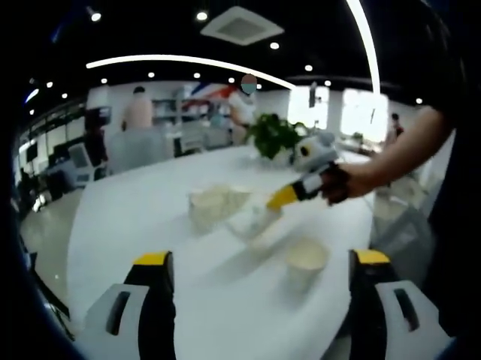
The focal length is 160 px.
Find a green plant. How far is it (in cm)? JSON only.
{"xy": [273, 133], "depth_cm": 77.4}
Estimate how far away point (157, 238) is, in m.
0.337
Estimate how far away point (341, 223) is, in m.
0.437
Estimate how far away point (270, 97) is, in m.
5.775
